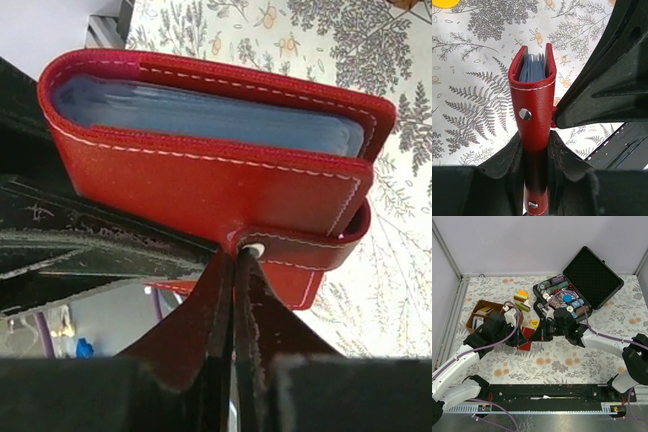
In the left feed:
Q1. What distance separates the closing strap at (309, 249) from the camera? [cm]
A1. 13.6 cm.

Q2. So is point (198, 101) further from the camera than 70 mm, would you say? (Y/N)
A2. Y.

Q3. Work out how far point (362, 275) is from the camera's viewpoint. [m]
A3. 0.311 m.

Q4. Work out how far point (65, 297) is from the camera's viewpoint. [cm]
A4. 17.2 cm.

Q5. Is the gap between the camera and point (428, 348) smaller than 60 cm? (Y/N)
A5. Y.

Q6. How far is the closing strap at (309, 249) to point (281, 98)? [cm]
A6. 4.1 cm.

